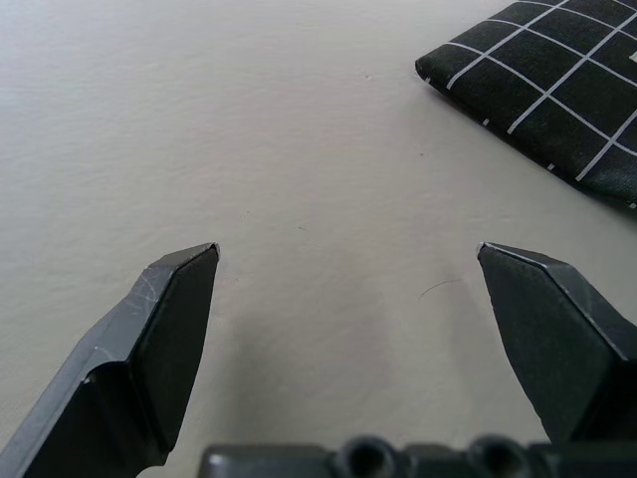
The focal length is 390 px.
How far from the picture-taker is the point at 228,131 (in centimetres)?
16.6

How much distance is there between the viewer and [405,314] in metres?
0.127

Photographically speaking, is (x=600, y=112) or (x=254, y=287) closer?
(x=254, y=287)

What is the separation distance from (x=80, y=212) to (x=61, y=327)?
43mm

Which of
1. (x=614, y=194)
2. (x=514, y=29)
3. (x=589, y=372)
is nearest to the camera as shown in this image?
(x=589, y=372)

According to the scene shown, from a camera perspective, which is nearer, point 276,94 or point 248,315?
point 248,315

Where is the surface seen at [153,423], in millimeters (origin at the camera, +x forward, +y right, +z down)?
(65, -28, 31)

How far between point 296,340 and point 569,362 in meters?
0.074

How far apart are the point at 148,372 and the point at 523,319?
0.074 m

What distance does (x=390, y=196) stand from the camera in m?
0.157

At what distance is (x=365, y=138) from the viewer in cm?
17.6

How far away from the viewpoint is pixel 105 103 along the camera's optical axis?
16.7 centimetres

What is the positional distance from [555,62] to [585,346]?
0.172 meters

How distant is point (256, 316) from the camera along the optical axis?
4.86 inches

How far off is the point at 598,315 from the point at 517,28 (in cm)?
18.6

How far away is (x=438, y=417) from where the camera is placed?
0.363ft

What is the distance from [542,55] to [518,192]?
74 mm

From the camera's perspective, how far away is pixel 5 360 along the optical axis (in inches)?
4.20

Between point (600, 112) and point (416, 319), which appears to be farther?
point (600, 112)

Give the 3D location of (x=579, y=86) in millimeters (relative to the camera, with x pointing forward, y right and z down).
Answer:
(177, 122, -71)

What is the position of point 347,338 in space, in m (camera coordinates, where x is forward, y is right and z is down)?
(0.124, 0.010, 0.031)

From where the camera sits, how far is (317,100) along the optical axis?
0.609 ft

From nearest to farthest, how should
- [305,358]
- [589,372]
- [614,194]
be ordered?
[589,372], [305,358], [614,194]
